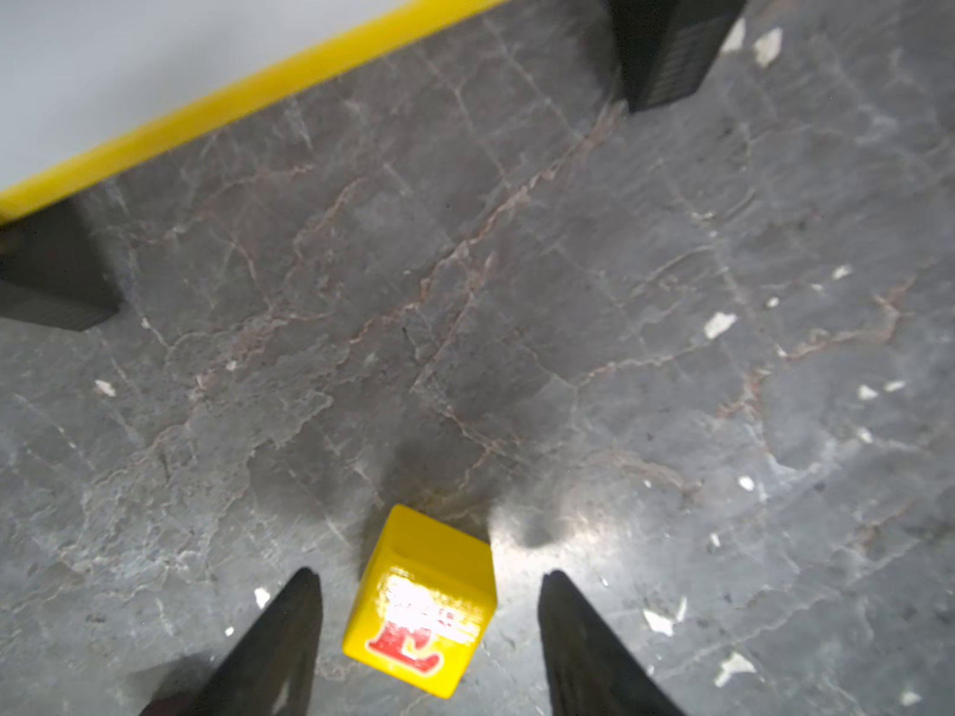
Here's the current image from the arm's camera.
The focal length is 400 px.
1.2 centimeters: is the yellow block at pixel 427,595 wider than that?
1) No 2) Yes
2) Yes
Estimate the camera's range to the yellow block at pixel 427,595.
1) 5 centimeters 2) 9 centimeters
2) 9 centimeters
